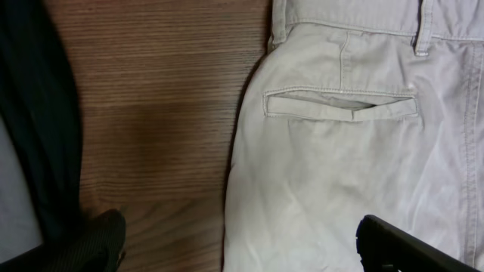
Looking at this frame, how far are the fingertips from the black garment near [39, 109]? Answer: 7.4 in
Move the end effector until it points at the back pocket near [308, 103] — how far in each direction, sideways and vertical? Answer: Right by 2.4 in, then up by 0.0 in
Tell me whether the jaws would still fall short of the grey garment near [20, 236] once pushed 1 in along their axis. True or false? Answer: True
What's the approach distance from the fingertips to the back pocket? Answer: 5.7 in
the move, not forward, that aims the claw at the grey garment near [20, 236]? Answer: Left by 6.6 in, then down by 3.0 in
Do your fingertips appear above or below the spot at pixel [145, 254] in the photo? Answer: Above
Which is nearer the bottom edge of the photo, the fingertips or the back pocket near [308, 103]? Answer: The fingertips
